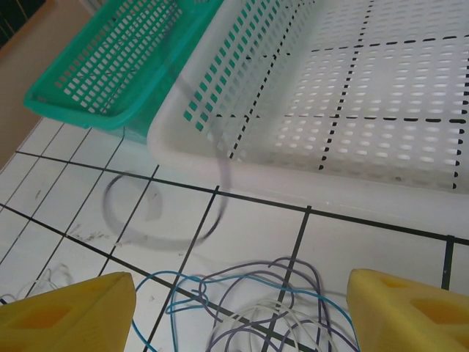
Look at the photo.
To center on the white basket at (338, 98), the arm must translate right.
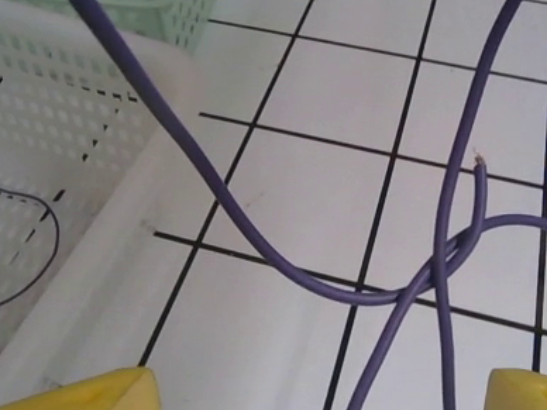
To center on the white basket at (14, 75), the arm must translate left.
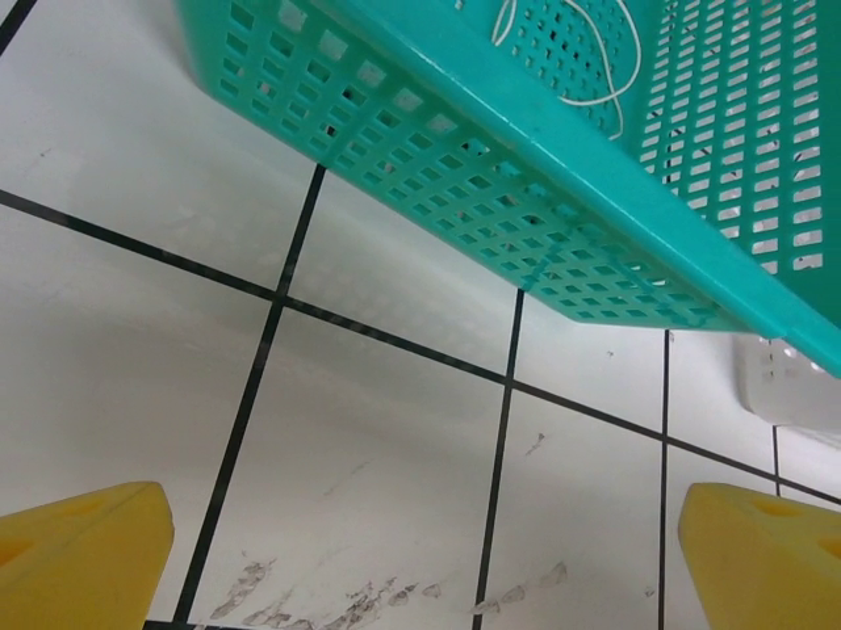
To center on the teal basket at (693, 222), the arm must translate right.
